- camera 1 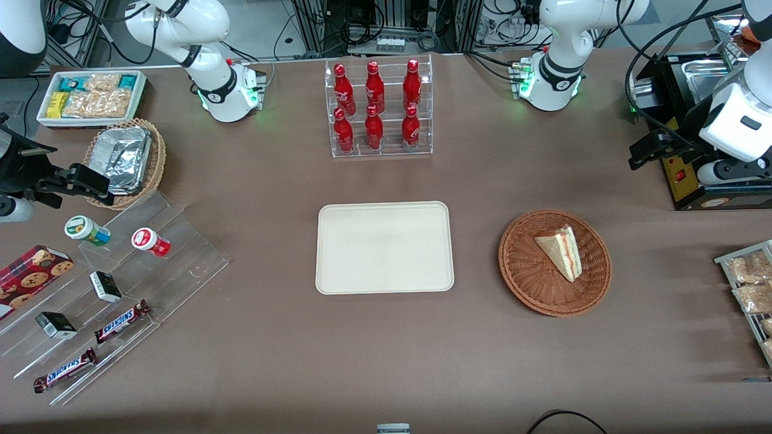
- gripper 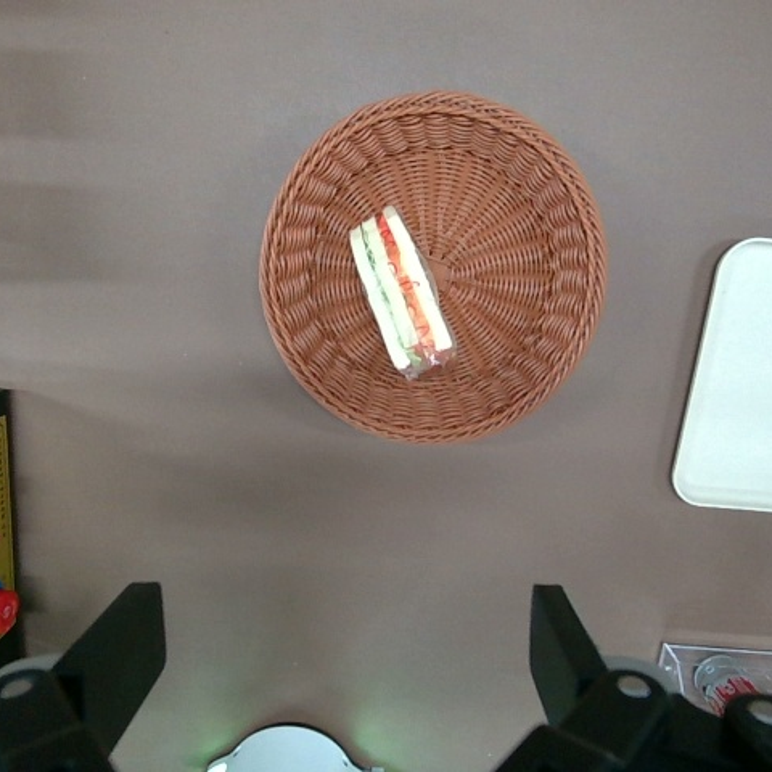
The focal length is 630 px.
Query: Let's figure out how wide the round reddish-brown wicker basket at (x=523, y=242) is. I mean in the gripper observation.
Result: 293 millimetres.
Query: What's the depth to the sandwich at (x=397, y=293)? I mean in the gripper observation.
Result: 492 millimetres.
